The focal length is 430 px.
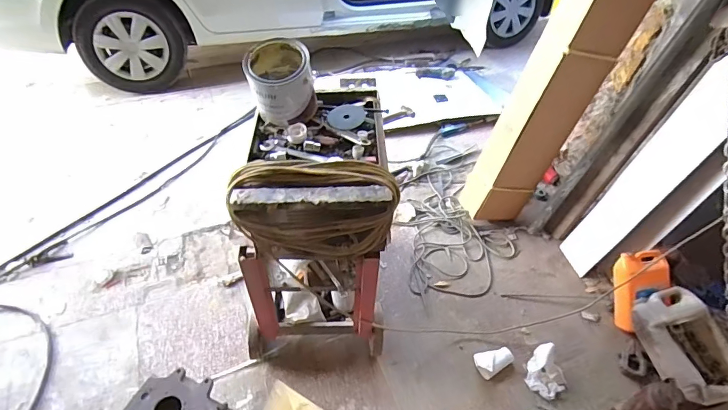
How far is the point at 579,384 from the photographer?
4.992 feet

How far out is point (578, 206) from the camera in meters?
1.852

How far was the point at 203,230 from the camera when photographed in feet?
6.340

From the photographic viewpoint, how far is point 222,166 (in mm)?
2193

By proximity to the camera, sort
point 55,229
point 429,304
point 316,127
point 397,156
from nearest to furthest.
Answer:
point 316,127 → point 429,304 → point 55,229 → point 397,156

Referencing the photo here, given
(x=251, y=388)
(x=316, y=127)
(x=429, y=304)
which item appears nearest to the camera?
(x=316, y=127)

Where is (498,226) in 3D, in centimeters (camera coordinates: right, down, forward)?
(63.2, 10.2, 201.1)

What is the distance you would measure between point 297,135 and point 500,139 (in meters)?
1.049

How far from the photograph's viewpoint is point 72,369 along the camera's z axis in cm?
147.7

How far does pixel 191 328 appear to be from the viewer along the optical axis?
5.312 feet

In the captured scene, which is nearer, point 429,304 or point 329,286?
point 329,286

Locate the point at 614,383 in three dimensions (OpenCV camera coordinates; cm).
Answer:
(88.3, 63.0, 150.8)

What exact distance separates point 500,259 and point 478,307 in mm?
286

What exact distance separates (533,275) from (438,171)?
28.87 inches

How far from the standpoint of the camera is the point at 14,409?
1.390 metres

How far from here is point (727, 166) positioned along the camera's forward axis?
1067 mm

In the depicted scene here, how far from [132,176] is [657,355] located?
2.392 meters

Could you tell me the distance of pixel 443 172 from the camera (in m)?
2.280

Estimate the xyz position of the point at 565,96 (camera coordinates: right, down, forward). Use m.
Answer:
(0.764, -0.410, 1.620)

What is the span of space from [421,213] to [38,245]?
5.634ft

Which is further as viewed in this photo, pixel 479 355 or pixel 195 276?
pixel 195 276

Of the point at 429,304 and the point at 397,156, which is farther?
the point at 397,156

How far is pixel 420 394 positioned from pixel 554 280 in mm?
766
